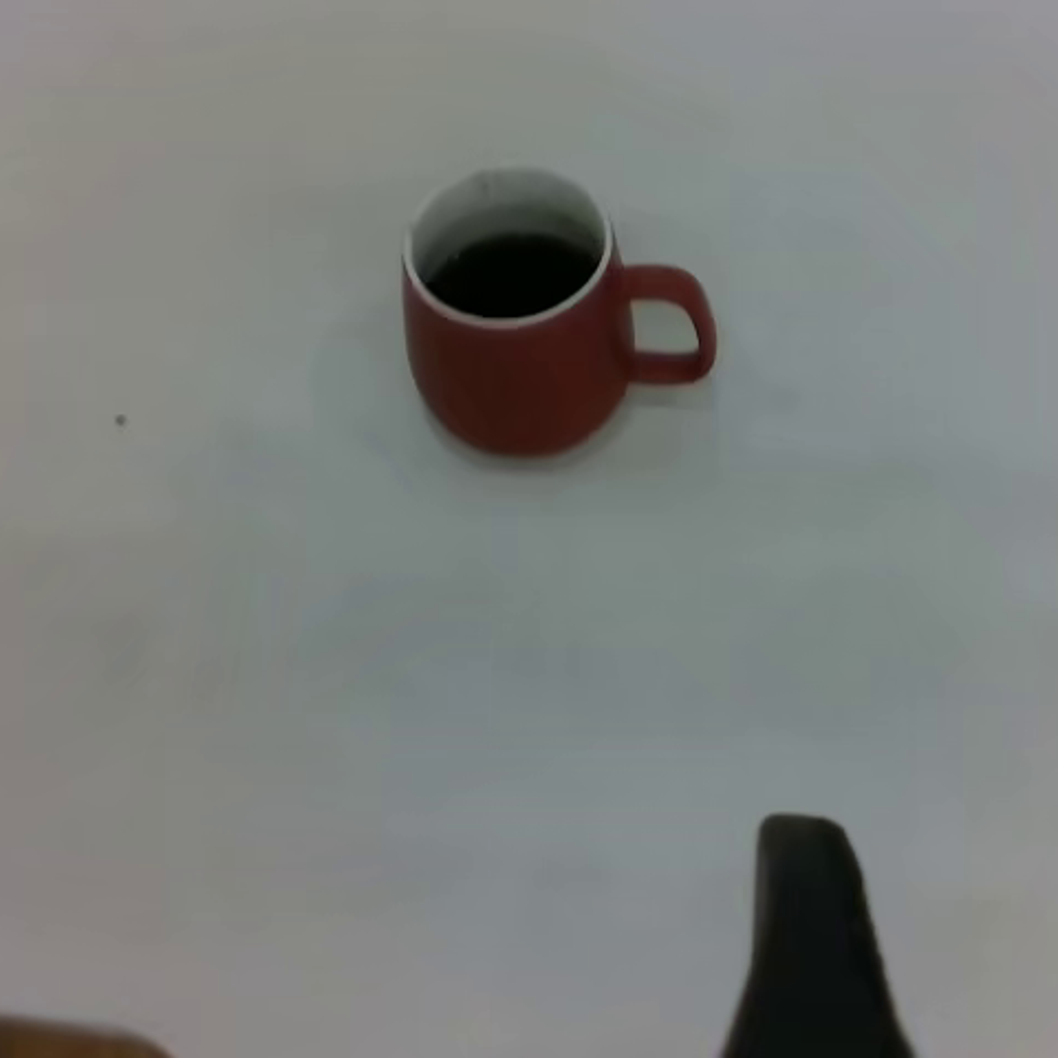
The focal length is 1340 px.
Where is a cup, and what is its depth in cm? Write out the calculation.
Pixel: (516, 353)
Endpoints: (473, 177), (604, 422)
Size in pixels = √((604 - 473)² + (422 - 177)²) = 278 px
Physical size ≈ 11.2 cm
Distance = focal length × physical size / size in pixels = 1340 × 11.2 / 278 = 54.0 cm
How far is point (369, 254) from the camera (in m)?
0.62
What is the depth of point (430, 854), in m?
0.48
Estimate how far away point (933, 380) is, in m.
0.58
